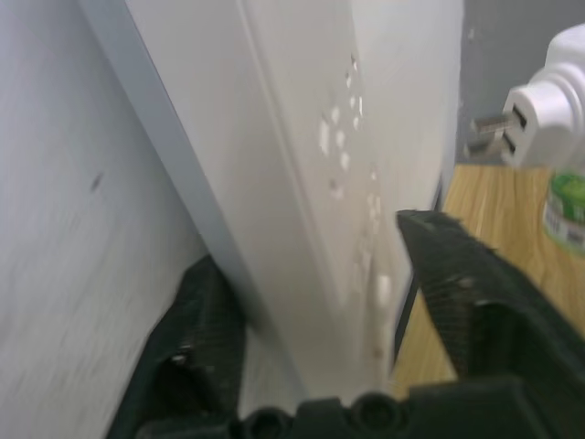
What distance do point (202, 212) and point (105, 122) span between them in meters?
0.03

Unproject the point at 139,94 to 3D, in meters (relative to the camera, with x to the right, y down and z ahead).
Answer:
(-0.028, -0.022, 0.064)

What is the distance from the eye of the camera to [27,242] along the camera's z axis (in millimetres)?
65

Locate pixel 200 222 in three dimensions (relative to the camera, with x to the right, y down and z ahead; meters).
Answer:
(-0.020, 0.001, 0.076)

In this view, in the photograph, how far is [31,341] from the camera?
0.07 meters

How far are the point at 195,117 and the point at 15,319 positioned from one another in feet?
0.16

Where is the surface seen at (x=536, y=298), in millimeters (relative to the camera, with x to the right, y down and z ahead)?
(43, 14, 63)

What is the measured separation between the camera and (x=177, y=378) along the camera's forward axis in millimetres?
66

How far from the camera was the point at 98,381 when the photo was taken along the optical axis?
0.08m

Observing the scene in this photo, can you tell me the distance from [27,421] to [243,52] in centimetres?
7.9

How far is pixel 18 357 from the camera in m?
0.07

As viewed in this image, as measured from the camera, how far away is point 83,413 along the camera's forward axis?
75 millimetres

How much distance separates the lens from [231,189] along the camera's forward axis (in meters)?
0.07

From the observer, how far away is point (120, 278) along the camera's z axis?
0.255 ft

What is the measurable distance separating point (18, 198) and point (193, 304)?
0.04m

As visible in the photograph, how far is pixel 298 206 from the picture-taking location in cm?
7.5

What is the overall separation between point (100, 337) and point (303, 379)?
0.166ft

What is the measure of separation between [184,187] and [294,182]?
0.073ft
